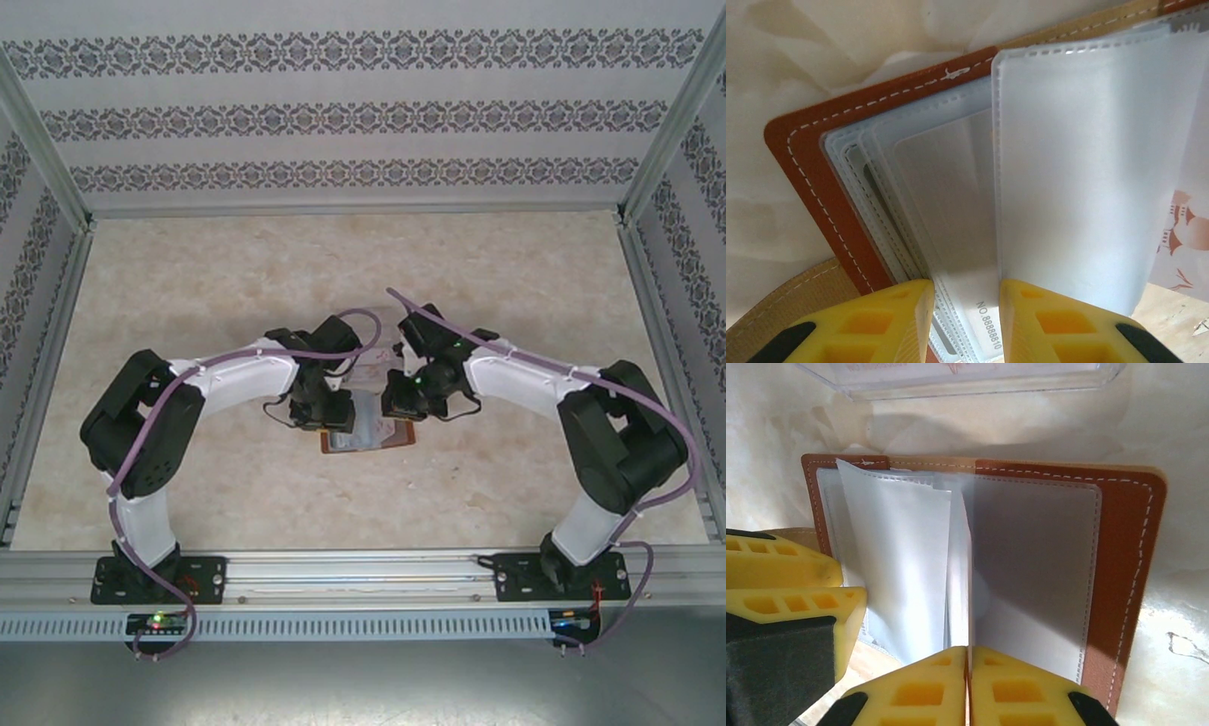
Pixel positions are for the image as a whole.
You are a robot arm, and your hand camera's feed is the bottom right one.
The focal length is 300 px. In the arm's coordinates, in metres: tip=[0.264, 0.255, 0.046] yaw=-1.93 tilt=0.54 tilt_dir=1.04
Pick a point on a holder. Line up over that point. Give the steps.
Holder: pixel (1126, 559)
Going straight down, the gripper lands at: (1008, 611)
Gap right in the picture: about 0.037 m
Gap up in the picture: about 0.031 m
Picture right, in the arm's axes = (cos(yaw), sin(yaw)) = (cos(-1.93), sin(-1.93)) = (-0.352, -0.936)
Picture up, in the arm's axes = (-sin(yaw), cos(yaw)) = (0.936, -0.352)
Move = gap right * picture right + gap up * picture up = 0.037 * (-0.352, -0.936) + 0.031 * (0.936, -0.352) = (0.016, -0.046) m
Goal = tip + move = (0.264, 0.255) + (0.016, -0.046) = (0.280, 0.209) m
Distance to move = sqrt(0.016^2 + (-0.046)^2) = 0.049 m
Lined up before the move (within 0.02 m)? 0.049 >= 0.02, so no
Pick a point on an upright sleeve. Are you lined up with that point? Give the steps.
Upright sleeve: pixel (960, 567)
Going straight down, the gripper lands at: (1008, 611)
Gap right in the picture: about -0.018 m
Gap up in the picture: about 0.018 m
Picture right, in the arm's axes = (cos(yaw), sin(yaw)) = (cos(-1.93), sin(-1.93)) = (-0.352, -0.936)
Picture up, in the arm's axes = (-sin(yaw), cos(yaw)) = (0.936, -0.352)
Move = gap right * picture right + gap up * picture up = -0.018 * (-0.352, -0.936) + 0.018 * (0.936, -0.352) = (0.023, 0.011) m
Goal = tip + move = (0.264, 0.255) + (0.023, 0.011) = (0.287, 0.266) m
Distance to move = sqrt(0.023^2 + 0.011^2) = 0.025 m
Lined up (within 0.02 m)? 0.025 >= 0.02, so no
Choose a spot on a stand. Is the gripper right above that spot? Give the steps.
Stand: pixel (967, 377)
Going straight down, the gripper lands at: (1008, 611)
Gap right in the picture: about -0.021 m
Gap up in the picture: about 0.085 m
Picture right, in the arm's axes = (cos(yaw), sin(yaw)) = (cos(-1.93), sin(-1.93)) = (-0.352, -0.936)
Picture up, in the arm's axes = (-sin(yaw), cos(yaw)) = (0.936, -0.352)
Move = gap right * picture right + gap up * picture up = -0.021 * (-0.352, -0.936) + 0.085 * (0.936, -0.352) = (0.087, -0.010) m
Goal = tip + move = (0.264, 0.255) + (0.087, -0.010) = (0.351, 0.245) m
Distance to move = sqrt(0.087^2 + (-0.010)^2) = 0.088 m
Lined up (within 0.02 m)? 0.088 >= 0.02, so no
